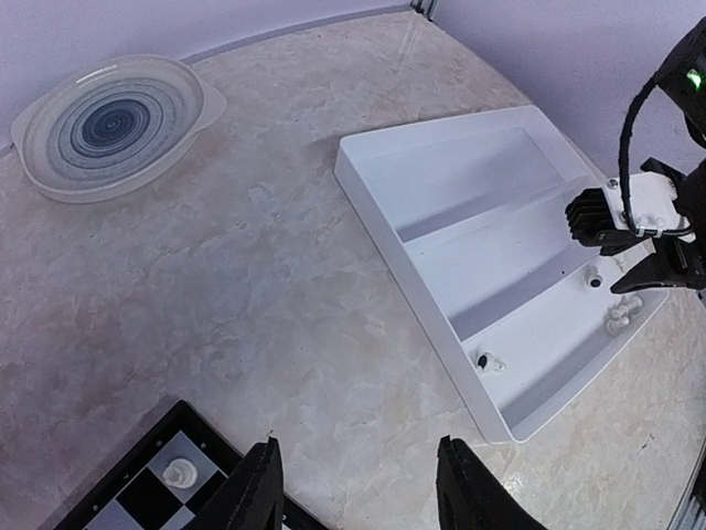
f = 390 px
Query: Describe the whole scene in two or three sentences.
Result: A white divided tray holding a few small white pieces sits on a pale, marbled tabletop, with a black robotic gripper reaching over it from the right. A round dish with a grey-blue spiral pattern is at the upper left, and the corner of a checkered board with a white piece on it is at the lower left. Two dark gripper fingers show at the bottom edge.
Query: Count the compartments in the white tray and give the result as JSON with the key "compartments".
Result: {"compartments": 3}
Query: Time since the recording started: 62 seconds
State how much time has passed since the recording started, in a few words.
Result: 62 seconds
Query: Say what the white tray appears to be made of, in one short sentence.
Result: The white tray appears to be made of plastic.
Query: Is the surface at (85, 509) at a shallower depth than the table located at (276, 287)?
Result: Yes.
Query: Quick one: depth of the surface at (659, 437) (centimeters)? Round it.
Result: 28 cm.
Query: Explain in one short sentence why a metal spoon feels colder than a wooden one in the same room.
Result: Metal conducts heat away from your hand faster than wood does.
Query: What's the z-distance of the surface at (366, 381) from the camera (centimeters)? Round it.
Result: 26 cm.
